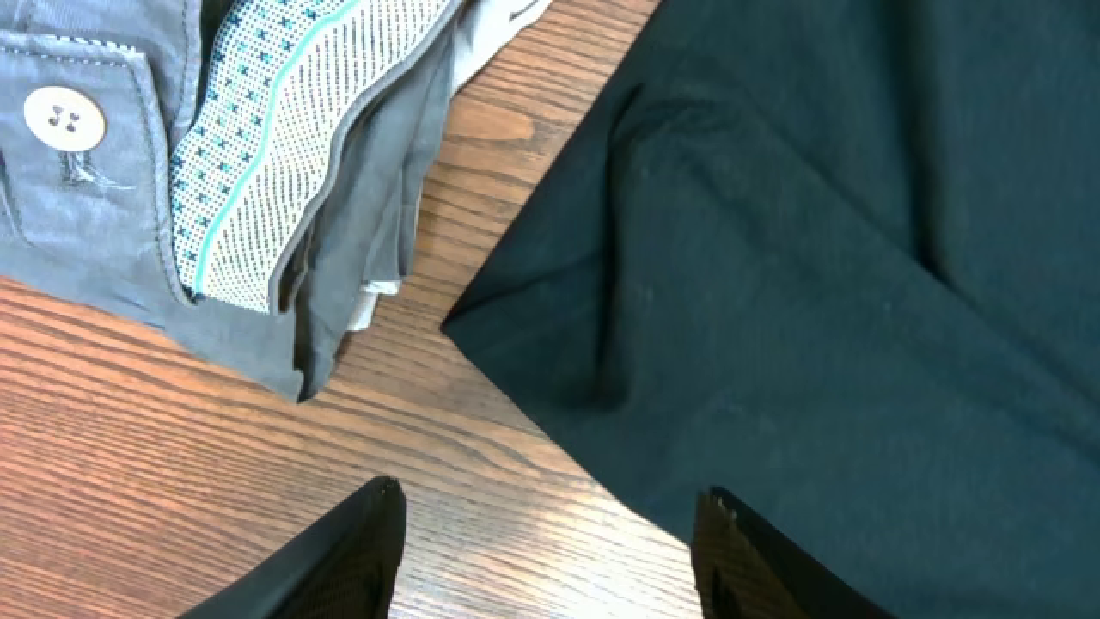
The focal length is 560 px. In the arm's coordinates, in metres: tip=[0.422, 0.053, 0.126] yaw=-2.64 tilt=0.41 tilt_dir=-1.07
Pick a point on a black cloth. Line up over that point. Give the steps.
Black cloth: at (777, 310)
Where the gripper would land: (548, 378)
Error right in the image ~ 0.092 m
Error up in the image ~ 0.028 m
Image right, in the arm's axes = (cos(yaw), sin(yaw)) = (cos(-2.64), sin(-2.64)) = (-0.877, -0.481)
Image up, in the arm's axes = (-sin(yaw), cos(yaw)) = (0.481, -0.877)
Move = error right * image right + error up * image up = 0.092 * (-0.877, -0.481) + 0.028 * (0.481, -0.877) = (-0.067, -0.069) m
Goal = tip + move = (0.422, 0.053) + (-0.067, -0.069) = (0.355, -0.016) m
Length of the move = sqrt((-0.067)**2 + (-0.069)**2) = 0.096 m
Already lined up (within 0.02 m)? 0.096 >= 0.02, so no
